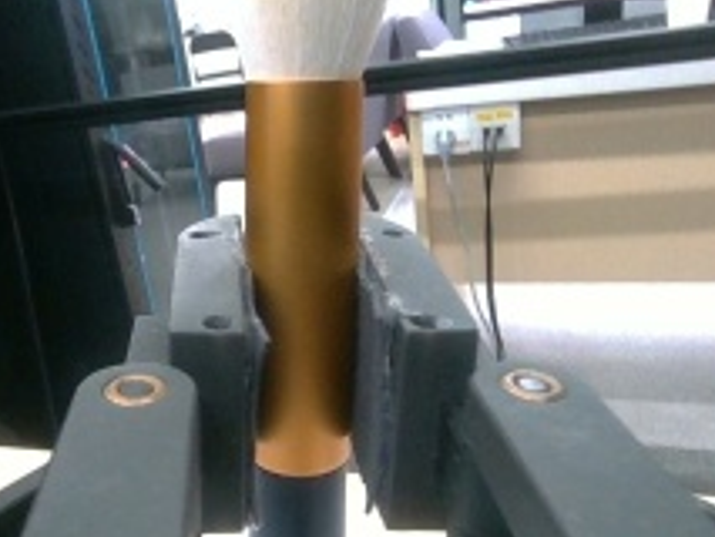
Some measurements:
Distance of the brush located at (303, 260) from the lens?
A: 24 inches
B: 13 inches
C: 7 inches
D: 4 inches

D

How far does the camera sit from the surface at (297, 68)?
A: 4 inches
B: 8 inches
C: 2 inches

A

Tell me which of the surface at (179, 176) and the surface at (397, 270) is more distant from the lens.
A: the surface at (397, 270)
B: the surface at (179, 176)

B

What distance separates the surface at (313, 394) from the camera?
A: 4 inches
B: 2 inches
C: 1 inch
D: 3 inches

A

